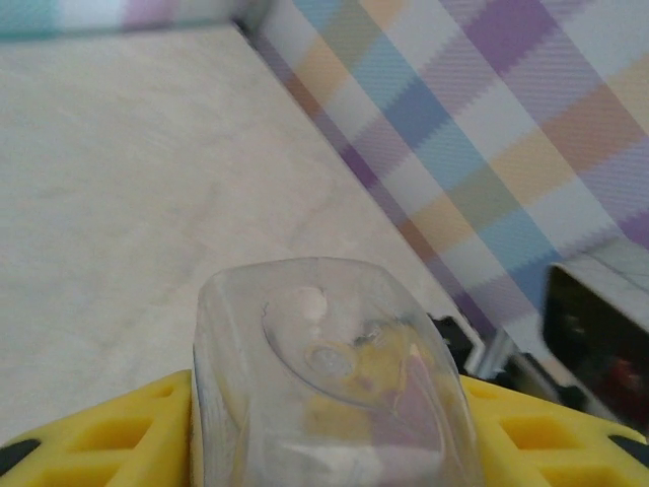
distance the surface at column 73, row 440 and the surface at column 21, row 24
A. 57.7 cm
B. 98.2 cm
A

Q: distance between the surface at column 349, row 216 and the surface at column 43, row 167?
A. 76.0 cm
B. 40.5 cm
B

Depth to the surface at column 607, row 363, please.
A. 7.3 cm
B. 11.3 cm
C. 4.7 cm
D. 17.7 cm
B

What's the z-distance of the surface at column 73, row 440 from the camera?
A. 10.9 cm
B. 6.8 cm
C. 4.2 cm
B

